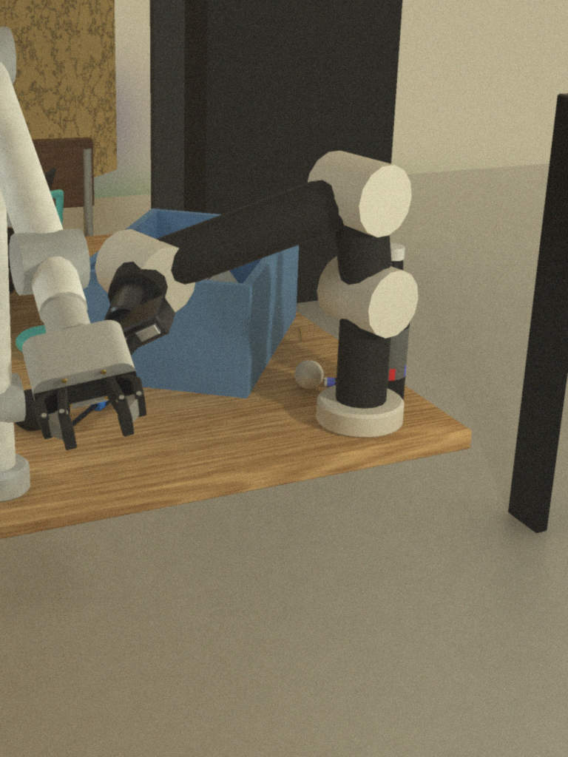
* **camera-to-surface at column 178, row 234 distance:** 157 centimetres
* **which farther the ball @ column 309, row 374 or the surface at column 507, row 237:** the surface at column 507, row 237
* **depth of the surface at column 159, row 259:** 155 centimetres
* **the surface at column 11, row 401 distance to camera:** 142 centimetres
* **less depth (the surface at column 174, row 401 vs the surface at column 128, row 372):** the surface at column 128, row 372
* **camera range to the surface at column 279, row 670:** 262 centimetres
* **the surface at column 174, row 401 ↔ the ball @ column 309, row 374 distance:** 20 centimetres
